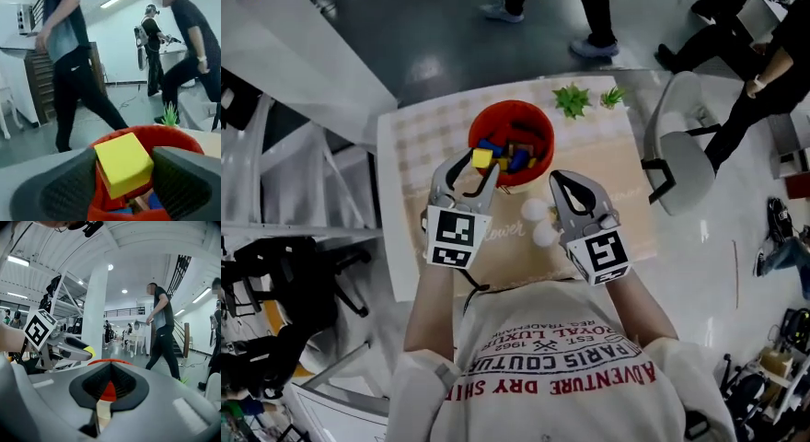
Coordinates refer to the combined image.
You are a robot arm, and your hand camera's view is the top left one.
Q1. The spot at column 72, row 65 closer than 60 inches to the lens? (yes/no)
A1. yes

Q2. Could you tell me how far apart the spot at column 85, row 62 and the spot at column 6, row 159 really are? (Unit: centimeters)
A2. 155.9 centimeters

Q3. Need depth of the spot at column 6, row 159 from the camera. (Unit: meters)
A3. 1.593 meters

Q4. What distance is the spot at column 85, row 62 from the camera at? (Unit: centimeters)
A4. 93.8 centimeters

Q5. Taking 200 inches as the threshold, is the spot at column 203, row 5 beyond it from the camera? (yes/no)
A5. no

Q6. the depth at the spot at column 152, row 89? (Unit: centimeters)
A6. 277.3 centimeters

